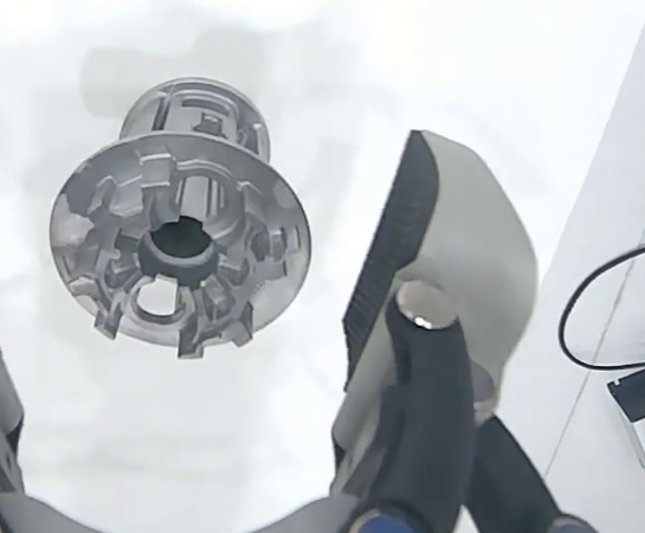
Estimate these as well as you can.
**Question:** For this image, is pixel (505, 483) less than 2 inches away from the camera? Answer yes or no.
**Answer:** no

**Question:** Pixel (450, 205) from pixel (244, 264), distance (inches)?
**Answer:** 1.6 inches

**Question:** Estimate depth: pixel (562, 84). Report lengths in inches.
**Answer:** 6.6 inches

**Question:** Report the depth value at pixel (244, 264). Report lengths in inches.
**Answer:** 4.4 inches

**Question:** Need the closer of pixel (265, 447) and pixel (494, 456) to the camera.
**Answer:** pixel (494, 456)

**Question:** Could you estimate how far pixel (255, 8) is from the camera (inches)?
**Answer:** 5.6 inches

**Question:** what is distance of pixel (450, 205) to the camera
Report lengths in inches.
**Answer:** 3.9 inches

